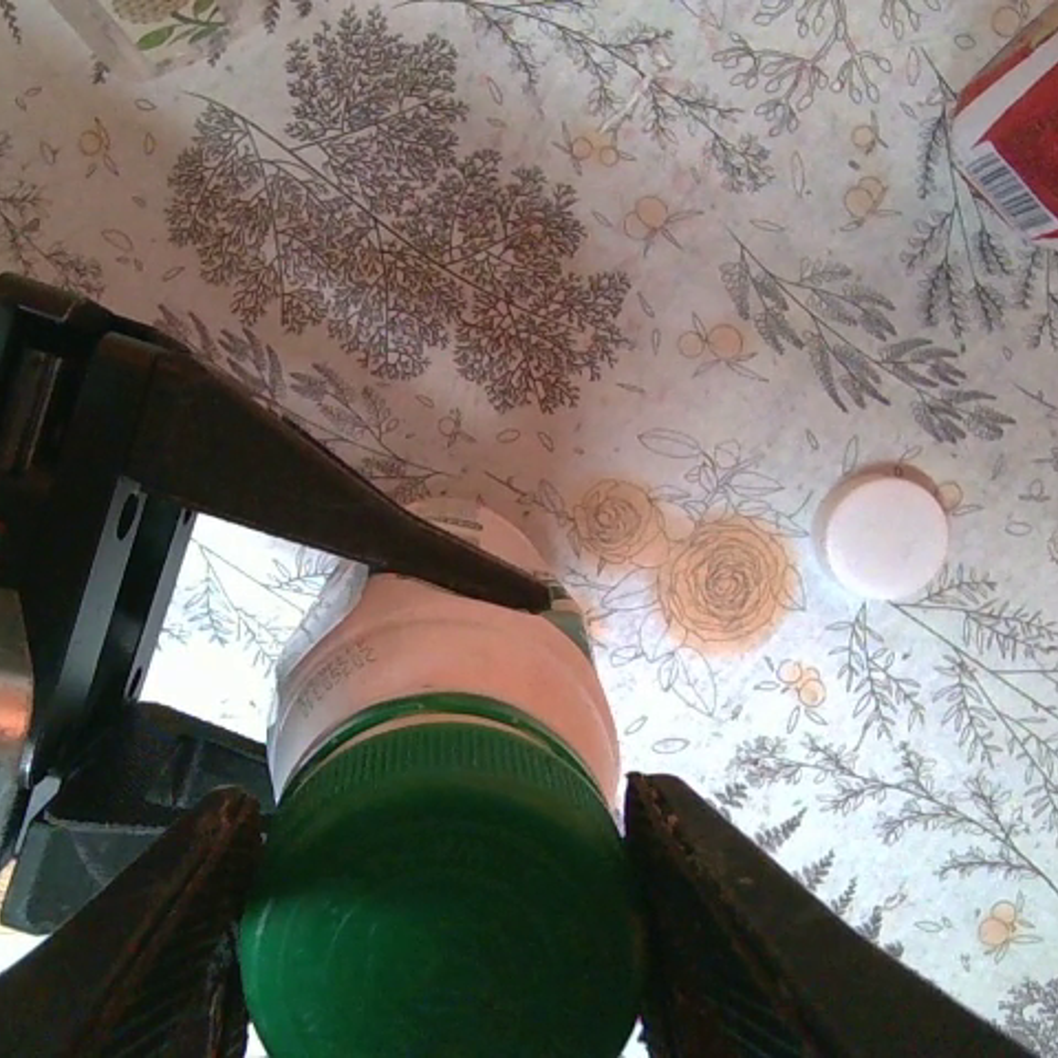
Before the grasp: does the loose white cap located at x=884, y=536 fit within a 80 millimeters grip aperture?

yep

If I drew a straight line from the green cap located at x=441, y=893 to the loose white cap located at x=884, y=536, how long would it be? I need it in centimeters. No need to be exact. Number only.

24

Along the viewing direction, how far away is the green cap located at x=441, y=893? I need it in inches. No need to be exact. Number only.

3

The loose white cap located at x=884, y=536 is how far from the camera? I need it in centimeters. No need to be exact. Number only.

27

